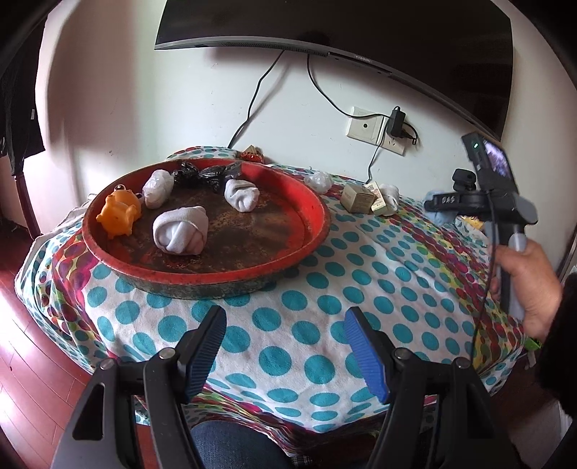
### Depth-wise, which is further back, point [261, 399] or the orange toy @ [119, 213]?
The orange toy @ [119, 213]

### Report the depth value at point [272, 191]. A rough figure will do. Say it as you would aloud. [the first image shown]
Three hundred ninety millimetres

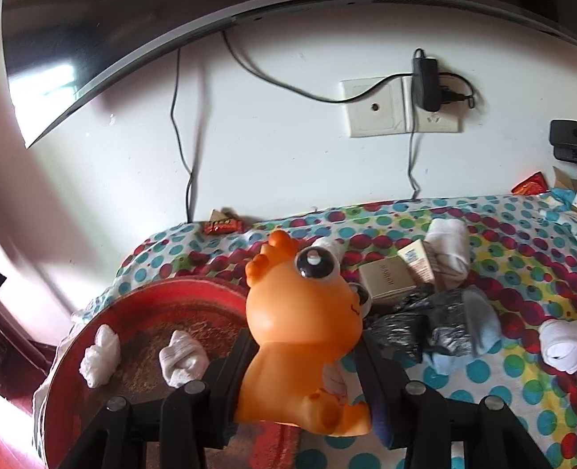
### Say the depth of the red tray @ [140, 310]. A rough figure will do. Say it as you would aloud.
Three hundred twenty-two millimetres

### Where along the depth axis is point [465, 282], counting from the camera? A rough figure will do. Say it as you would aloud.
Two hundred fifty-eight millimetres

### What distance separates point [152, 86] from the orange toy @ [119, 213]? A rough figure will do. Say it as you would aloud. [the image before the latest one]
Five hundred fifteen millimetres

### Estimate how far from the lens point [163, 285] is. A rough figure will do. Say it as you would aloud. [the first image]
One hundred forty-three millimetres

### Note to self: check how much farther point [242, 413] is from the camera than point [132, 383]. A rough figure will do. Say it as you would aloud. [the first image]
Two hundred ten millimetres

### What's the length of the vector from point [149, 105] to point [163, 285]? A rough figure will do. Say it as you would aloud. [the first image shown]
Six hundred twenty millimetres

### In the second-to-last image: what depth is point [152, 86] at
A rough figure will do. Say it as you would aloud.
Four hundred eighteen millimetres

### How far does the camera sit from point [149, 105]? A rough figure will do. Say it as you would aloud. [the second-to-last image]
Four hundred fifty-four millimetres

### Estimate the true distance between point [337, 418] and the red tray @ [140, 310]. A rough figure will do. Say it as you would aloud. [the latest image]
Three hundred forty-one millimetres

